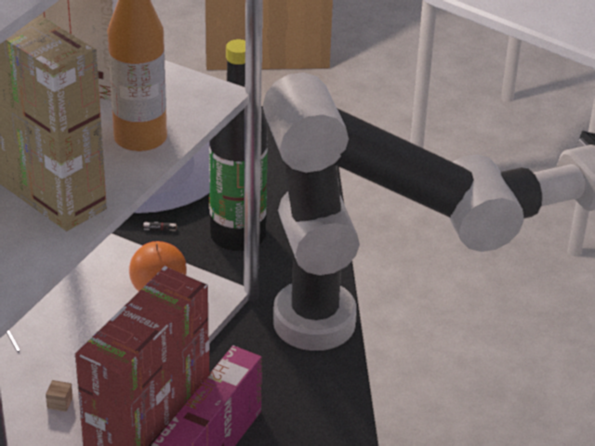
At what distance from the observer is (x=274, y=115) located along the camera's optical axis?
1.771 metres

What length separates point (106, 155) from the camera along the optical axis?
1725 mm

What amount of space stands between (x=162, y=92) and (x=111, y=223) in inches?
6.54

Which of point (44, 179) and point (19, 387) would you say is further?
point (19, 387)

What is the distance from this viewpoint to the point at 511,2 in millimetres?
2933

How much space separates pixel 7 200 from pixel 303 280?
416mm

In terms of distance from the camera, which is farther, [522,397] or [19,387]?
[522,397]

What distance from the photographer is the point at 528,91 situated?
11.561 ft

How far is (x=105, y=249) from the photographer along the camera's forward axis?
208.2 cm

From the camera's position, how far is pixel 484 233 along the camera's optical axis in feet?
5.956

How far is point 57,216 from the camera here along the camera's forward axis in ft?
5.316

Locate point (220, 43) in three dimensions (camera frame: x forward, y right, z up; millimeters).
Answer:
(3509, -172, 403)

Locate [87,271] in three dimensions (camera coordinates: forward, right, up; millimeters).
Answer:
(2046, -274, -64)

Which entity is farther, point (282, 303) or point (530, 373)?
point (530, 373)

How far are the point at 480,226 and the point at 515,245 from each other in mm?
1312

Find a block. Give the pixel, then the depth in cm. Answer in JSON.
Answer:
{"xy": [59, 396], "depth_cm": 183.4}

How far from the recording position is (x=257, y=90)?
1.821 metres

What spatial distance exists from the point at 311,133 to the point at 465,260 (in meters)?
1.359
